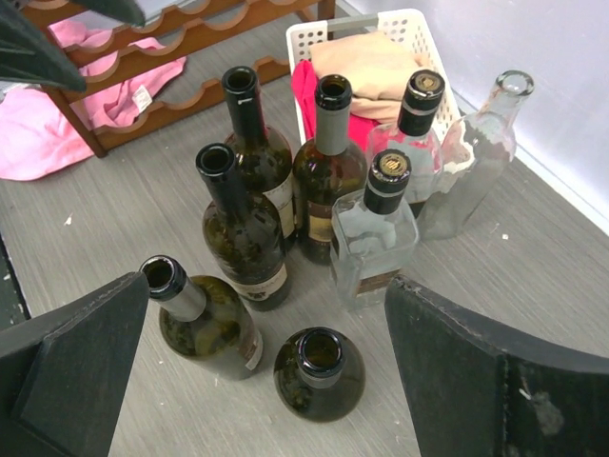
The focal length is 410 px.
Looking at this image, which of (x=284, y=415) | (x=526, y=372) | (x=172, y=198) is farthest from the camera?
(x=172, y=198)

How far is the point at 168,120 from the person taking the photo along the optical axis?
662mm

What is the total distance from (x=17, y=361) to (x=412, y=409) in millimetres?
106

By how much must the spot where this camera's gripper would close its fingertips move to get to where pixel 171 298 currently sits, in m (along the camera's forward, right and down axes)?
(0.110, -0.070, 0.025)

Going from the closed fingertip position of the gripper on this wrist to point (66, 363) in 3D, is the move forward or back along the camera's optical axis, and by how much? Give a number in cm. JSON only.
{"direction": "back", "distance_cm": 6.0}

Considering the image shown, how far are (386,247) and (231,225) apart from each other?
13.5 centimetres

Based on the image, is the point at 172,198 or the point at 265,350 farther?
the point at 172,198

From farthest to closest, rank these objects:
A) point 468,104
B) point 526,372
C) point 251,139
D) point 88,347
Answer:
point 468,104, point 251,139, point 88,347, point 526,372

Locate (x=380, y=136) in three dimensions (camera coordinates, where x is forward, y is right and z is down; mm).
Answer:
(400, 71, -87)

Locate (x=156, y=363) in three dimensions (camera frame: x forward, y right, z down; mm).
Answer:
(509, -189, 172)

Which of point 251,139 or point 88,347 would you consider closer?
point 88,347

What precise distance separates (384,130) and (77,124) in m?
0.445

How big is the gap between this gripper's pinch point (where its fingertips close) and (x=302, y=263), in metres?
0.416

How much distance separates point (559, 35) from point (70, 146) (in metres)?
0.700

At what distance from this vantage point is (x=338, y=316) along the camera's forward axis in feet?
1.743

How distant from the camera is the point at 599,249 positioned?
0.564 m

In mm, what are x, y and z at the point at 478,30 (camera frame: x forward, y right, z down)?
(602, 244, -279)

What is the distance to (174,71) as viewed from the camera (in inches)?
27.98

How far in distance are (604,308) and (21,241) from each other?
0.802m

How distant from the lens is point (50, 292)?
1.808 ft

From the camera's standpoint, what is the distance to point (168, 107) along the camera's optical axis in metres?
0.645

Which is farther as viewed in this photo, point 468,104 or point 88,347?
point 468,104

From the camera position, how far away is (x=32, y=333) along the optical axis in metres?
0.085

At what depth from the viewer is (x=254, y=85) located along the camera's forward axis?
0.317 m

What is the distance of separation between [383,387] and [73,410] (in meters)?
0.453

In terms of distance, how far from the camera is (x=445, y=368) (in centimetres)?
10.2

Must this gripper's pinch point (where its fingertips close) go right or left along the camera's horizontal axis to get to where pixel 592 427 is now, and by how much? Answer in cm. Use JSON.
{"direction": "right", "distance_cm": 5.4}
